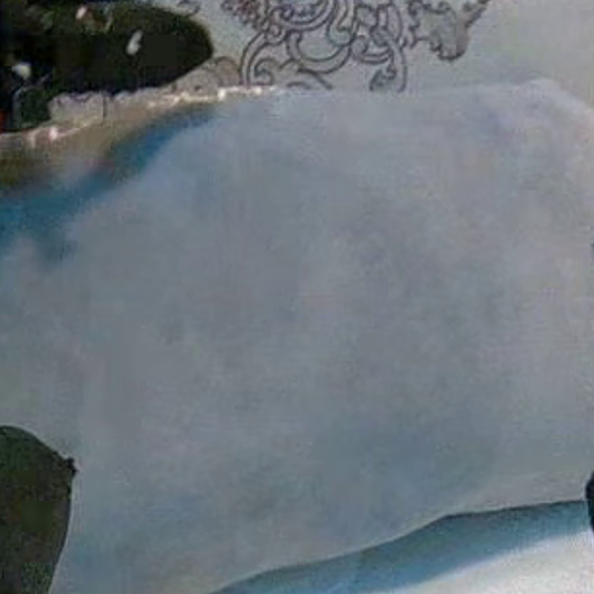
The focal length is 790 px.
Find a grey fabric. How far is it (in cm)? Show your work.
Position in the image: (311, 325)
Endpoints: (202, 106), (343, 552)
Size in pixels = √((343 - 202)² + (552 - 106)²) = 468 px
Real size ≈ 19.7 cm
Depth = focal length · real size / size in pixels = 790 · 19.7 / 468 = 33.3 cm
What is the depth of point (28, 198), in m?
0.31
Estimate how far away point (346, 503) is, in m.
0.33
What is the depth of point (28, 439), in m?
0.10
